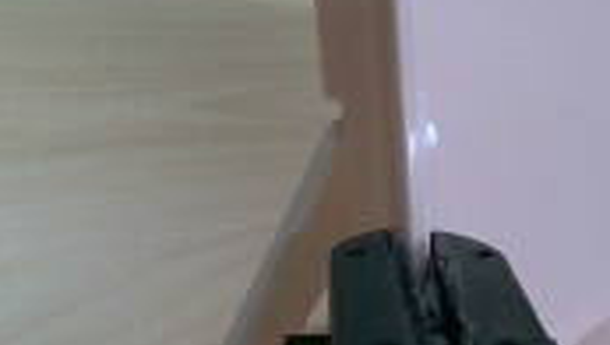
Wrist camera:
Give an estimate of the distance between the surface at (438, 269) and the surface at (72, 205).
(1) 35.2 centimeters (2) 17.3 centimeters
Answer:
2
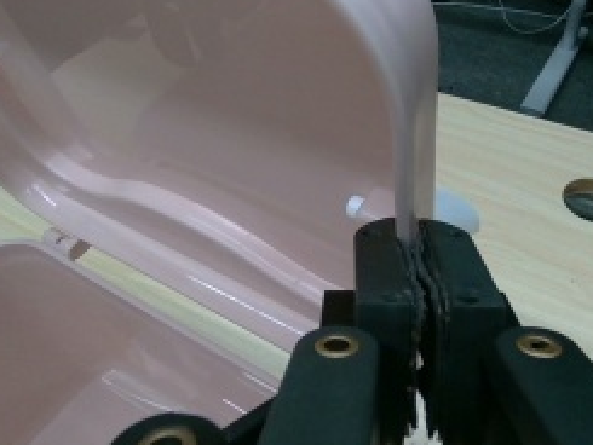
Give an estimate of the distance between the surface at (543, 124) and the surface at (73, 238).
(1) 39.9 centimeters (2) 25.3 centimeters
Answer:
1
